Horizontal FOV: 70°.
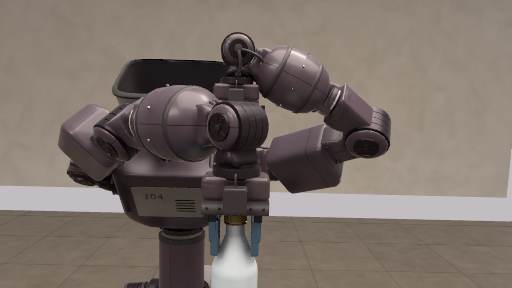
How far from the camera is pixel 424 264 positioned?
3.026m

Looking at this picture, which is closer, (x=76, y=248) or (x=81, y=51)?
(x=76, y=248)

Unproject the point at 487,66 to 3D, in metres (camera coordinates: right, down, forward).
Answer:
(3.376, -1.130, 5.304)

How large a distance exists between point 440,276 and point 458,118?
331.4 cm

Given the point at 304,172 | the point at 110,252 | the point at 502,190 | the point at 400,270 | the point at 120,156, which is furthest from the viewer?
the point at 502,190

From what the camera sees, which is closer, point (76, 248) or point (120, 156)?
point (120, 156)

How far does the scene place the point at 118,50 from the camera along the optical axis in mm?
5197

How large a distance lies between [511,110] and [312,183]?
18.892 ft

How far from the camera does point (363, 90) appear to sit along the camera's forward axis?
17.426ft

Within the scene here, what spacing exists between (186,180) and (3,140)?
5.545 meters

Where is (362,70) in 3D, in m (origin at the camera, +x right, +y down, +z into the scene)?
(1.546, -1.067, 5.281)

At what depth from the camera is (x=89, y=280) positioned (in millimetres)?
2594

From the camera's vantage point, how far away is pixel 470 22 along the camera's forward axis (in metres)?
5.236

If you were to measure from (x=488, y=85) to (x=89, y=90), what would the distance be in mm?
5812

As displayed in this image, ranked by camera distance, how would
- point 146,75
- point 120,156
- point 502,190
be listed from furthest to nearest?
point 502,190 → point 146,75 → point 120,156

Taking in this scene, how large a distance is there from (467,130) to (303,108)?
554.5cm

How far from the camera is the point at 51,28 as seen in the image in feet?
16.901

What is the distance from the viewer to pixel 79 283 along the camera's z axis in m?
2.547

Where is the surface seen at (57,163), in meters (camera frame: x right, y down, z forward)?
(-2.920, 0.287, 5.350)

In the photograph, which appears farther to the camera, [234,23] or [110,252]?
[234,23]

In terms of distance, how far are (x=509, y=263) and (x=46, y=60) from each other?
5984mm

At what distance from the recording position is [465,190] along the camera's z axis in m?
5.490

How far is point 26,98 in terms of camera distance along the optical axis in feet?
17.212
